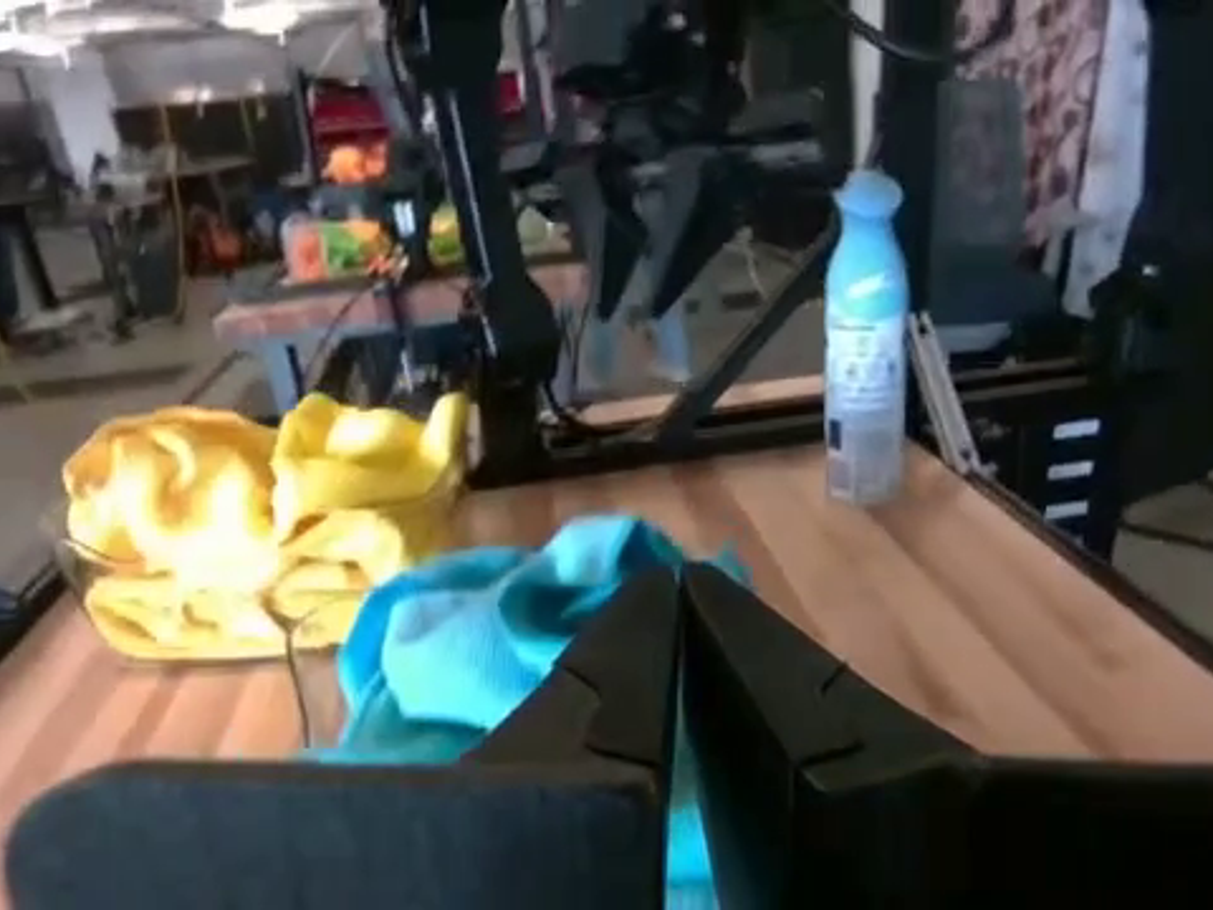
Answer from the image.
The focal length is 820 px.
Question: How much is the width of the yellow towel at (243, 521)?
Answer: 144 mm.

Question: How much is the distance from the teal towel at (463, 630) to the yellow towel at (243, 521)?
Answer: 261 mm.

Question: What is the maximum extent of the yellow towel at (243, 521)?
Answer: 228 mm.

